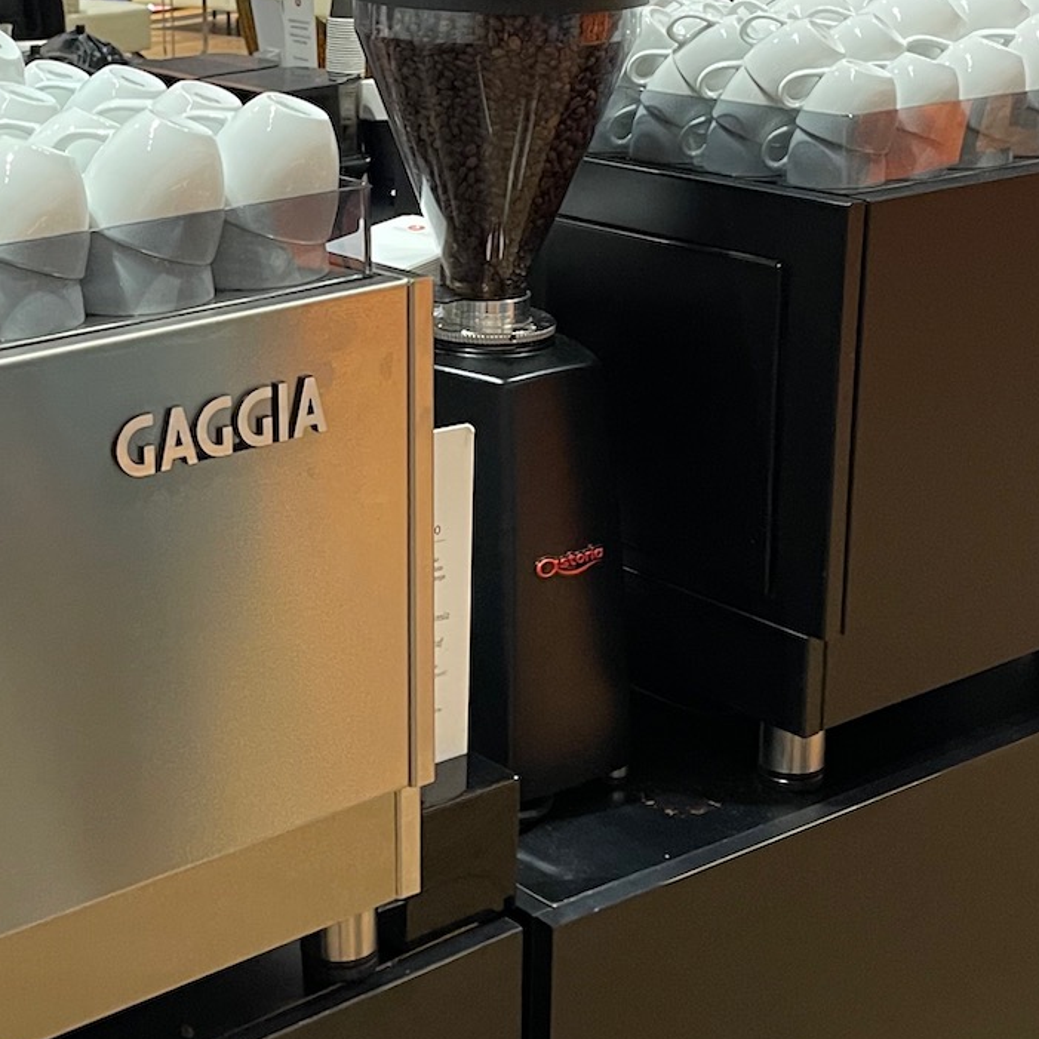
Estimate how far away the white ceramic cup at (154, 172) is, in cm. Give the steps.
Edges: (84, 176), (223, 176)
Real size: about 6.7 cm
Size in pixels = 223 - 84 = 139 px
Focal length: about 2120 px
Depth = focal length * real size / size in pixels = 2120 * 6.7 / 139 = 102.2 cm
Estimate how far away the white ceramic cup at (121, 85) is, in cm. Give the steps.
Edges: (83, 87), (169, 87)
Real size: about 4.7 cm
Size in pixels = 169 - 83 = 86 px
Depth = focal length * real size / size in pixels = 2120 * 4.7 / 86 = 115.9 cm
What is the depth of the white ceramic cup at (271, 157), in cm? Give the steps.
Edges: (217, 146), (338, 146)
Real size: about 6.1 cm
Size in pixels = 338 - 217 = 121 px
Depth = focal length * real size / size in pixels = 2120 * 6.1 / 121 = 106.9 cm
